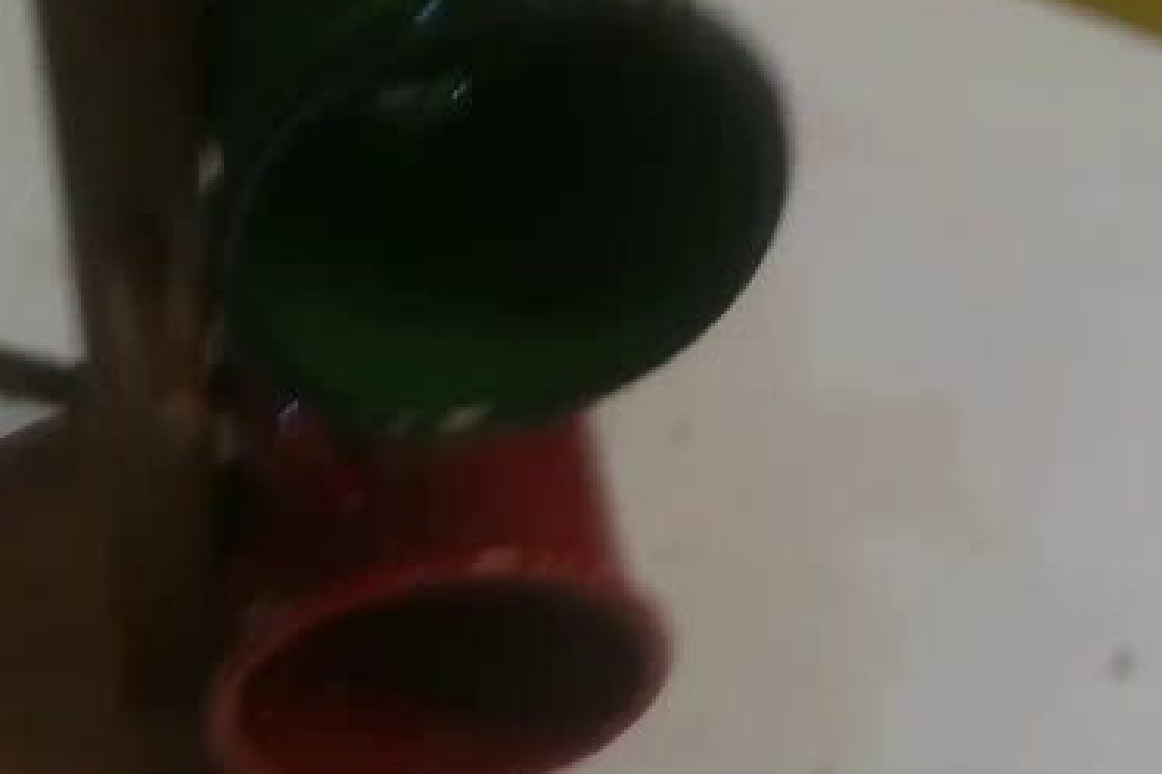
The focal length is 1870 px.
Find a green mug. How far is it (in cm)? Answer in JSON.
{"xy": [504, 156], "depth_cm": 32.4}
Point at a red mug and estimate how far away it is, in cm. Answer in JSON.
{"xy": [452, 638], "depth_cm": 44.7}
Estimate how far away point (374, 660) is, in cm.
44.4
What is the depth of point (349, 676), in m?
0.438
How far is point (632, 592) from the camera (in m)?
0.376
